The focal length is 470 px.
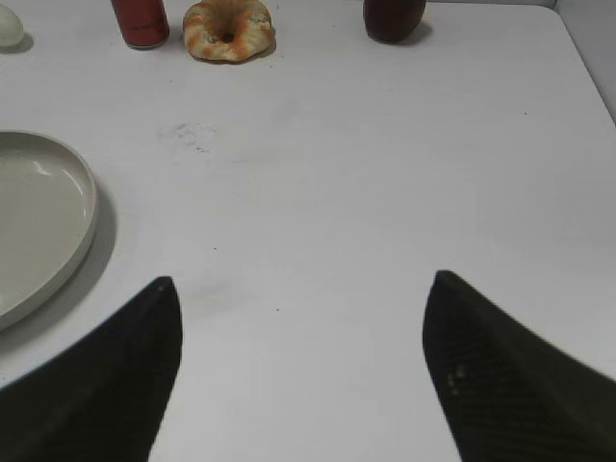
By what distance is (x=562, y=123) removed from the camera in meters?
0.404

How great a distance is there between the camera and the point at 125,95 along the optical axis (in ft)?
1.478

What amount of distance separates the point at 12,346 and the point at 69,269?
2.36 inches

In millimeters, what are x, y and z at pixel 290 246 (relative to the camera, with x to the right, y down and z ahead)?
(-15, 24, 343)

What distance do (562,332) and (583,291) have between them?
0.114 ft

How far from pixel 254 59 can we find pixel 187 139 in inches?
4.87

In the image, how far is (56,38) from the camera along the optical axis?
51.1 cm

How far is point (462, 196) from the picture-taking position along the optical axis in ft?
1.187

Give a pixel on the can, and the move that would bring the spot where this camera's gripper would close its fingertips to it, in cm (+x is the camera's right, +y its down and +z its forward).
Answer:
(140, 20), offset (-16.6, -21.5, 34.7)

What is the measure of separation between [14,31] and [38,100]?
3.74 inches

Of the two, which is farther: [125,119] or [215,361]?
[125,119]

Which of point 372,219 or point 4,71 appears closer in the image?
point 372,219

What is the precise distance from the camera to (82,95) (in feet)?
1.486

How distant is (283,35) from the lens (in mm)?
505

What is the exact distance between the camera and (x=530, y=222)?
0.344 m

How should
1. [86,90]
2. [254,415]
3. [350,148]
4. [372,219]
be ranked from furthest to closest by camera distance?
[86,90] > [350,148] > [372,219] > [254,415]

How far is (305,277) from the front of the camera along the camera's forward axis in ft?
1.075

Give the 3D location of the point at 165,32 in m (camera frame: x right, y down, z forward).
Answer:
(-0.150, -0.188, 0.493)
